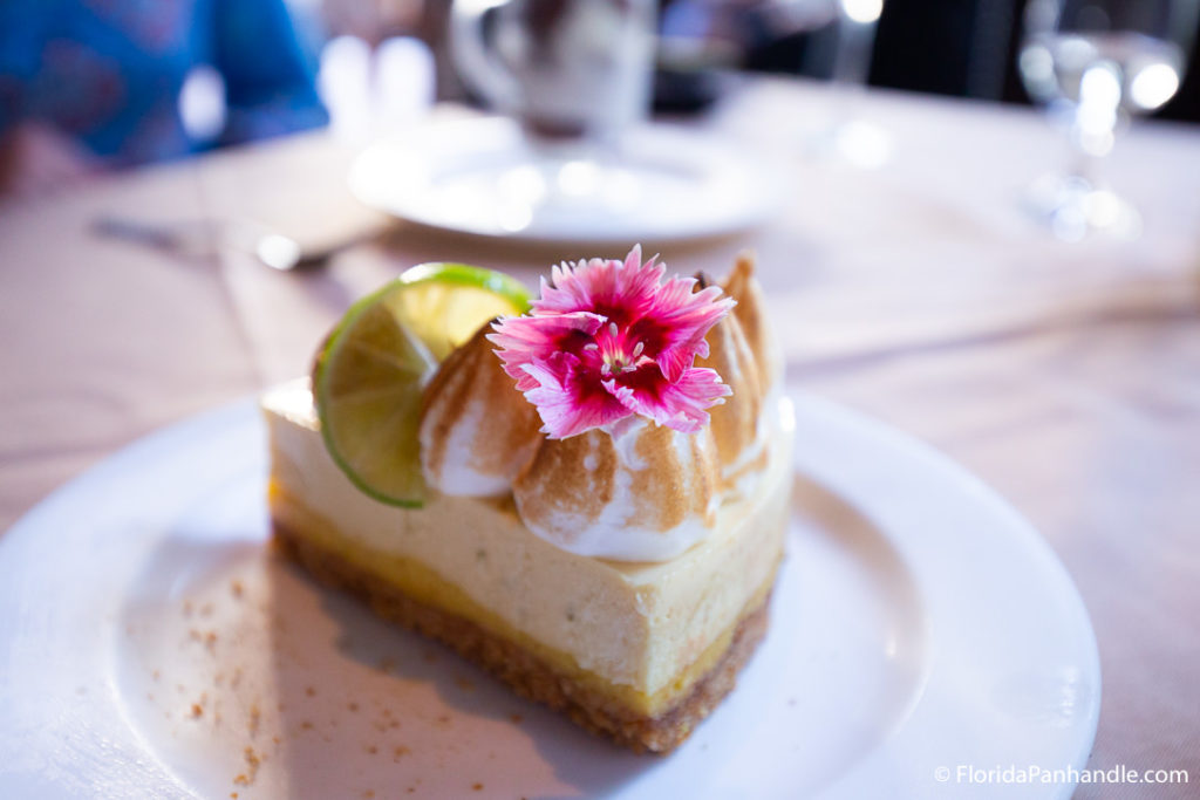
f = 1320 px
The lime slice rind sits 22.2 centimeters from the camera.
The z-distance from the camera to the slice of key lime pie is 20.0 centimeters.
The lime slice rind seen at column 399, row 368 and the yellow curd layer seen at column 544, row 579 sit about 4.4 centimeters from each other.
Comparing the point at column 1105, row 323 and the pink flower, the more distant object is the point at column 1105, row 323.
The graham cracker crust has a depth from the camera of 21.6 centimeters.
